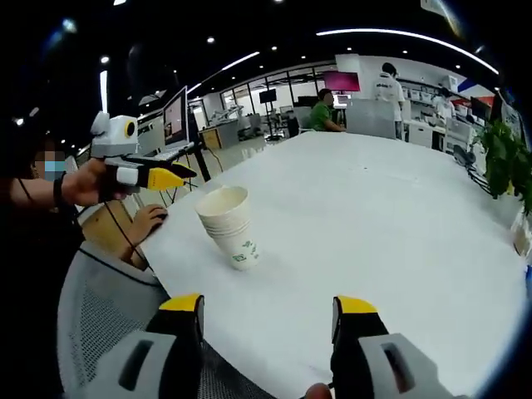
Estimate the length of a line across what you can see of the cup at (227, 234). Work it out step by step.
Actual size ≈ 12.6 cm
Edge pixels: (219, 187), (233, 267)
Size in the image = sqrt((233 - 219)^2 + (267 - 187)^2) = 81 px
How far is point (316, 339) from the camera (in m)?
0.158
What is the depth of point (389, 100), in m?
1.418
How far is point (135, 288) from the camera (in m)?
0.207
